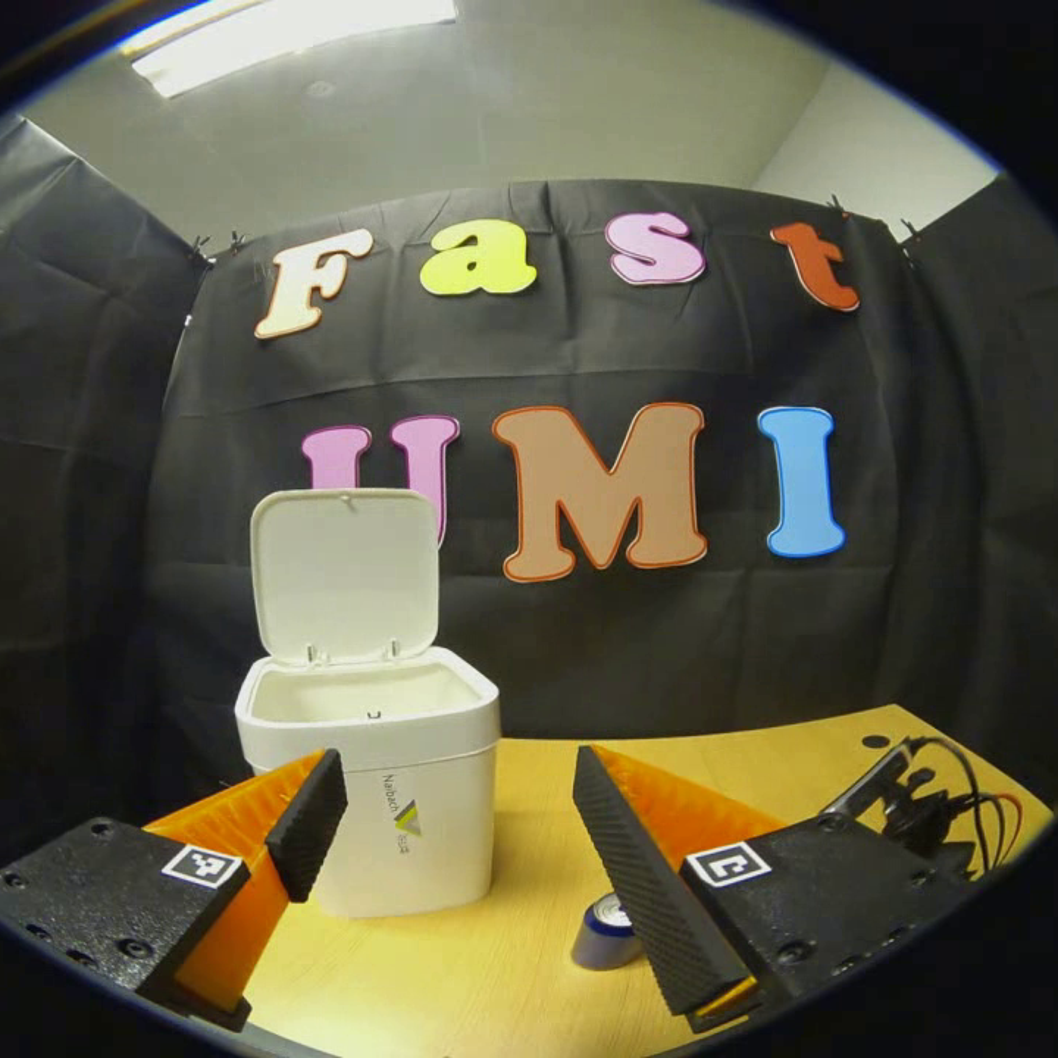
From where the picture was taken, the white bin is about 17.1 inches away.
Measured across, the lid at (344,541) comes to 7.2 inches.
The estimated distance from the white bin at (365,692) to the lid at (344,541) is 6.8 inches.
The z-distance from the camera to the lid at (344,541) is 16.9 inches.
